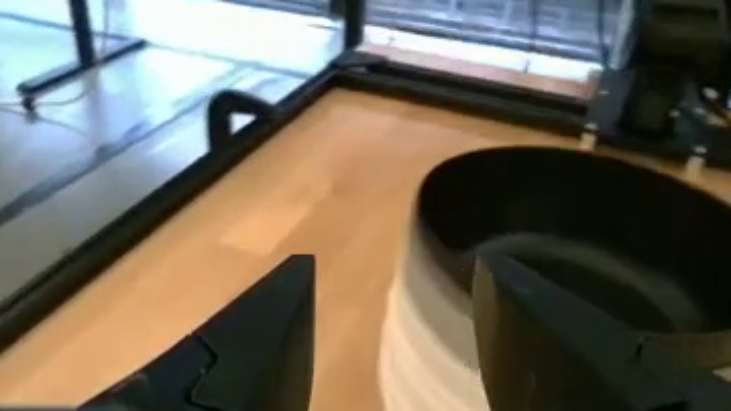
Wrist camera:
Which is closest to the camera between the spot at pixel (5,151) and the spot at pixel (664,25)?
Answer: spot at pixel (664,25)
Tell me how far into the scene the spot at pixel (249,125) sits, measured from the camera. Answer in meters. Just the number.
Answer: 0.68
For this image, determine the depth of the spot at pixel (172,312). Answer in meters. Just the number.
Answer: 0.45
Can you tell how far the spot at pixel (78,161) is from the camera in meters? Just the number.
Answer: 2.24
